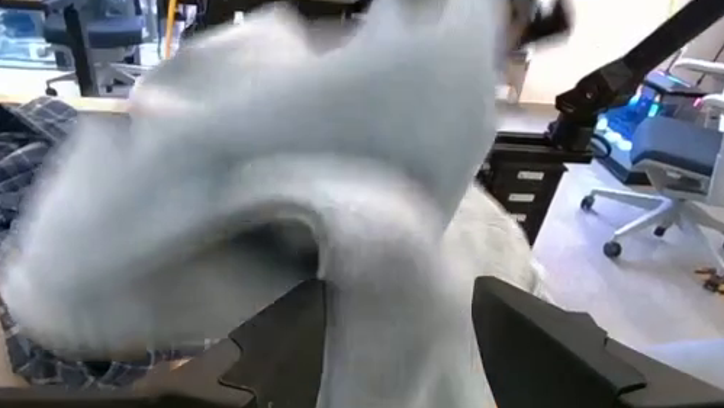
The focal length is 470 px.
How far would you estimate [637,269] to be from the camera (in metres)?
2.027

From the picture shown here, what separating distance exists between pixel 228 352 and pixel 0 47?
13.578 feet

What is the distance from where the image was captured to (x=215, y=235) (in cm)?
11.7

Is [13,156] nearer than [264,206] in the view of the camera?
No

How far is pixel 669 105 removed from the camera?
2478 millimetres

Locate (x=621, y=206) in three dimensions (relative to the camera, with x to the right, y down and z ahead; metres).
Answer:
(1.361, 0.016, 2.493)

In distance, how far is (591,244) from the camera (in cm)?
214.2

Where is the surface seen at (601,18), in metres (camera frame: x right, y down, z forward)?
(1.669, -1.296, 3.352)

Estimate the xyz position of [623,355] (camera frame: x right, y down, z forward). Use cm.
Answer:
(3.7, 2.2, 6.7)

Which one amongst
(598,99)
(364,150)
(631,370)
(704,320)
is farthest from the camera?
(704,320)

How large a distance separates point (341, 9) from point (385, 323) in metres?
0.967

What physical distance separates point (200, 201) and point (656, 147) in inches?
89.81

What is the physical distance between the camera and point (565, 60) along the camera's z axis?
349.6 centimetres

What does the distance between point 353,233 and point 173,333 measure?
6.1 centimetres

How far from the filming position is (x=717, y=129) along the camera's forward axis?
2.162 m

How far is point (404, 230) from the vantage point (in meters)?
0.105

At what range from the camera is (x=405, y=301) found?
0.109 meters

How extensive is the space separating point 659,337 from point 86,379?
1.883 metres

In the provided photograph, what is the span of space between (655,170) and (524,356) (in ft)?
7.649

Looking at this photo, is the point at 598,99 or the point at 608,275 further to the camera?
the point at 608,275

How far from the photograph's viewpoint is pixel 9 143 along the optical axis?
500mm

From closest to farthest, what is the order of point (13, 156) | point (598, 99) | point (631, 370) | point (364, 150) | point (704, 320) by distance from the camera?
point (631, 370) → point (364, 150) → point (13, 156) → point (598, 99) → point (704, 320)

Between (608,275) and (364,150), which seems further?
(608,275)
